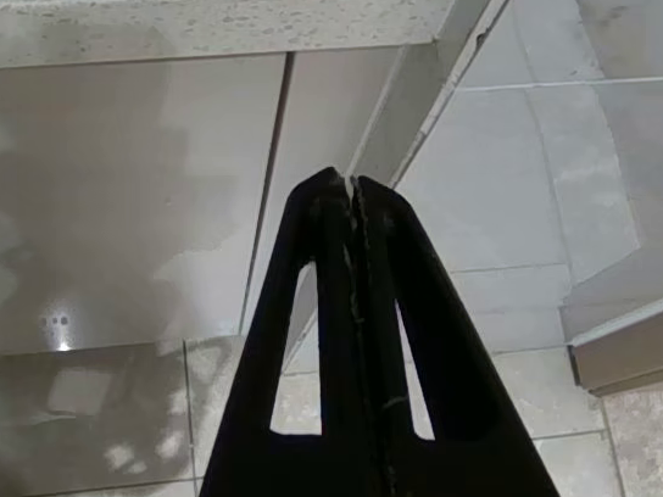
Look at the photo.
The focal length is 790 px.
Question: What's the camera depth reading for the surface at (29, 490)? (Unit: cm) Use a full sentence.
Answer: In this image, the depth of the surface at (29, 490) is roughly 107.4 cm.

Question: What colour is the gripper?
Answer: Black

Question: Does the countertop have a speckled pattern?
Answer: Yes, it's speckled

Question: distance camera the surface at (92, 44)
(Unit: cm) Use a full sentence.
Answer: The camera's distance to the surface at (92, 44) comes out to 30.0 cm.

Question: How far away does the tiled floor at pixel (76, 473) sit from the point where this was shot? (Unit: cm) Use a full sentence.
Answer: The tiled floor at pixel (76, 473) lies at roughly 109.0 cm from the camera.

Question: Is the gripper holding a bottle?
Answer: No, there's no bottle in the gripper.

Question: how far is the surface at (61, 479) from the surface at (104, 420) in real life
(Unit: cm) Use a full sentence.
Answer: The real-world distance between the surface at (104, 420) and the surface at (61, 479) is approximately 9.8 cm.

